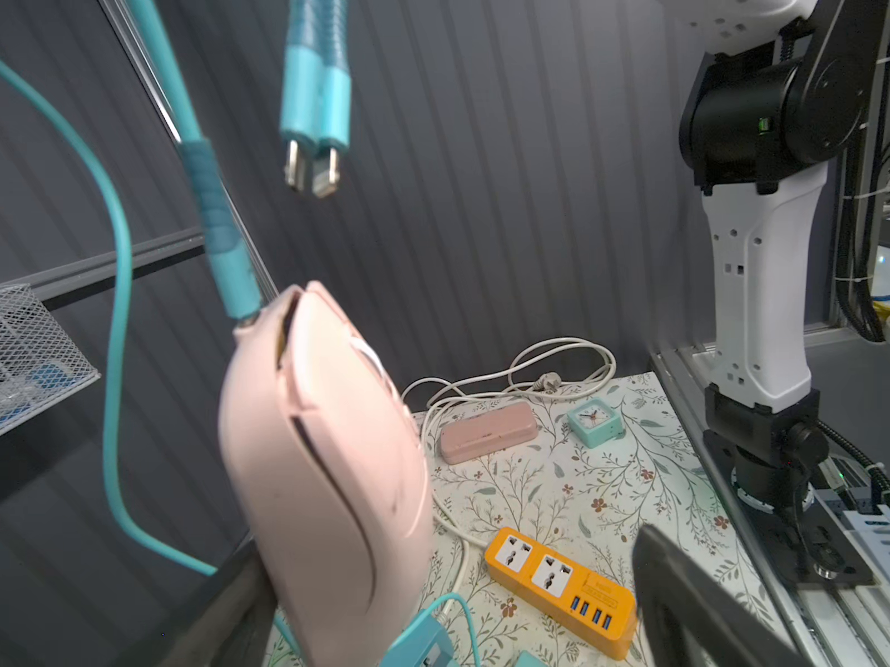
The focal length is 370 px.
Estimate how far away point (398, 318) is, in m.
0.777
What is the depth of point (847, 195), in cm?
52.5
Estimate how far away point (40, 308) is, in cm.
37.2
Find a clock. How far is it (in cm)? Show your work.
Location: (597, 424)
Endpoints: (573, 432), (617, 412)
Span in the image = √((617 − 573)² + (432 − 412)²) = 48 px
Real span ≈ 7.3 cm
Depth = focal length × real span ÷ span in the image = 370 × 7.3 ÷ 48 = 56.3 cm
